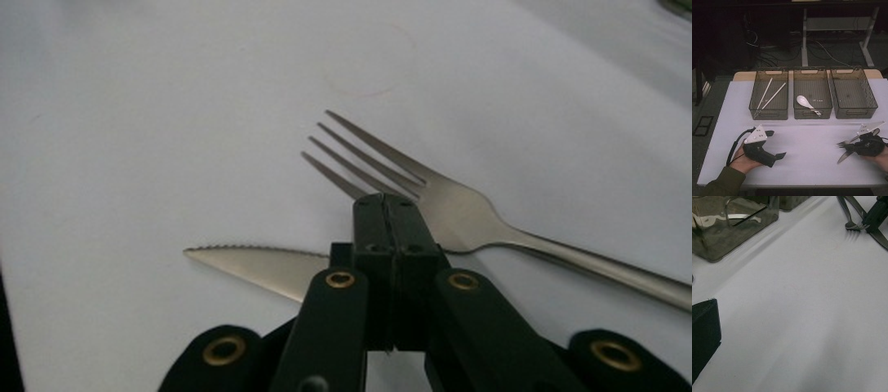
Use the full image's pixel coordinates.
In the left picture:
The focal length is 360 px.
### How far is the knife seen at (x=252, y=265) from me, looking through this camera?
Along the camera's viewing axis, the knife seen at (x=252, y=265) is 118 mm out.

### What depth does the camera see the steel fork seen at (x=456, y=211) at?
The distance between the lens and the steel fork seen at (x=456, y=211) is 112 mm.

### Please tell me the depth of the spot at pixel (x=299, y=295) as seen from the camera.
The camera sees the spot at pixel (x=299, y=295) at a depth of 95 mm.

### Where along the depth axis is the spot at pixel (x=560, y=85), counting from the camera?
Along the camera's viewing axis, the spot at pixel (x=560, y=85) is 122 mm out.

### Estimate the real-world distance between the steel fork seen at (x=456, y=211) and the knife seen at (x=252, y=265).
From the steel fork seen at (x=456, y=211) to the knife seen at (x=252, y=265) it is 69 mm.

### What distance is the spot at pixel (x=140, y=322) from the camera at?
The spot at pixel (x=140, y=322) appears at a camera distance of 119 mm.

